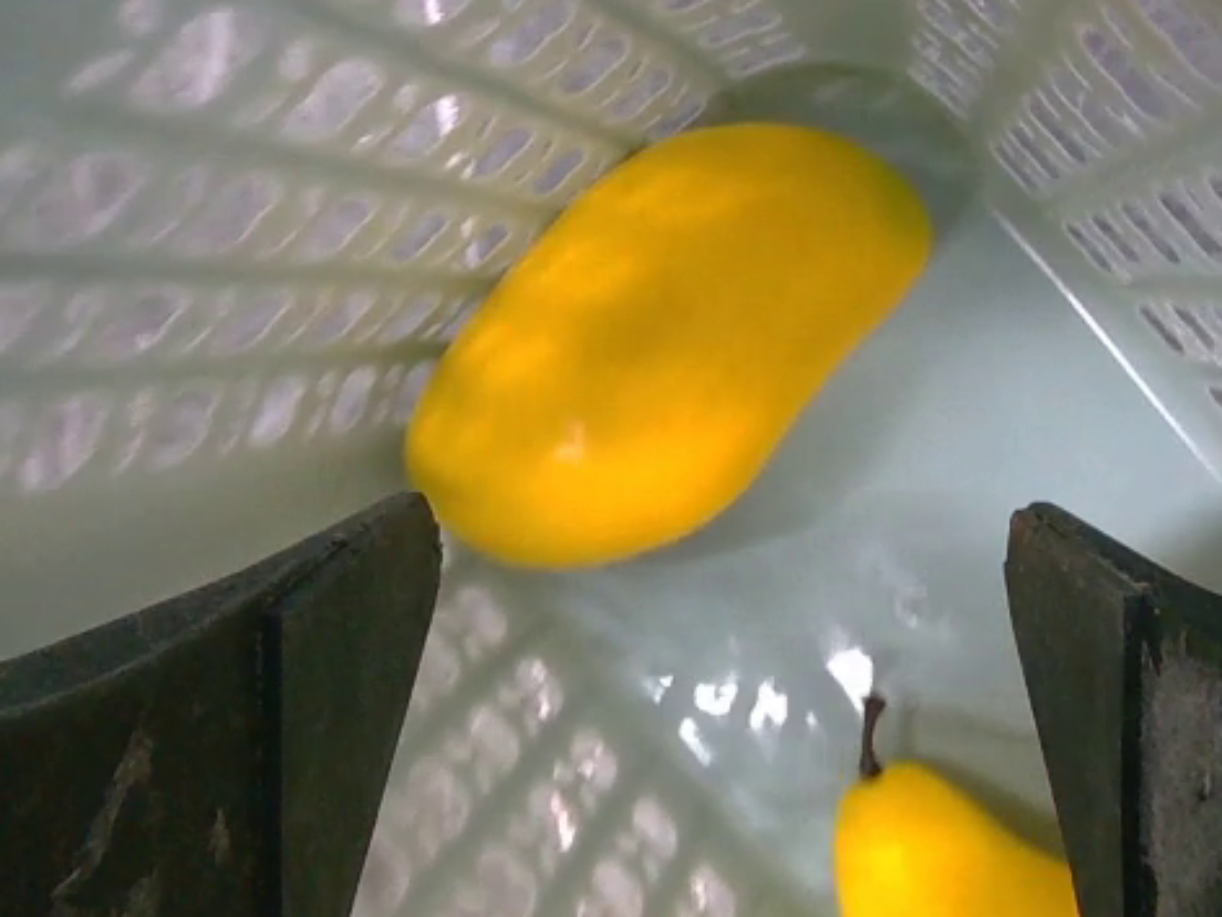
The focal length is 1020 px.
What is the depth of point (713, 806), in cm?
26.3
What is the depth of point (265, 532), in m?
0.198
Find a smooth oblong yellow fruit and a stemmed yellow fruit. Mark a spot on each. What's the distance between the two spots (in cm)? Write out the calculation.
Smooth oblong yellow fruit: at (664, 343), depth ≈ 19.3 cm
Stemmed yellow fruit: at (961, 900), depth ≈ 20.9 cm
Offset across the image ≈ 12.9 cm
Depth offset = 20.9 - 19.3 = 1.6 cm
Straight-line distance = sqrt(offset across the image^2 + depth offset^2) = sqrt(12.9^2 + 1.6^2) = 13.0 cm
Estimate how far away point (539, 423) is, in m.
0.197
